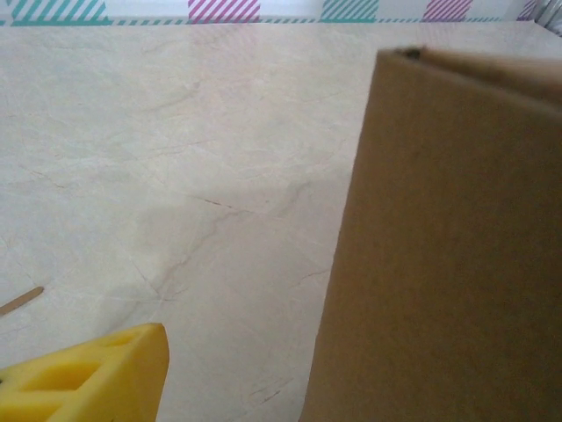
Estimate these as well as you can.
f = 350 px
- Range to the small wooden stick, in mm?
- 160 mm.
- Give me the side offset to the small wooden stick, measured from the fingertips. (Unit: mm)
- Left by 121 mm.
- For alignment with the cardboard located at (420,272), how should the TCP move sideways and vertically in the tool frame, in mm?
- Right by 23 mm, then up by 38 mm.
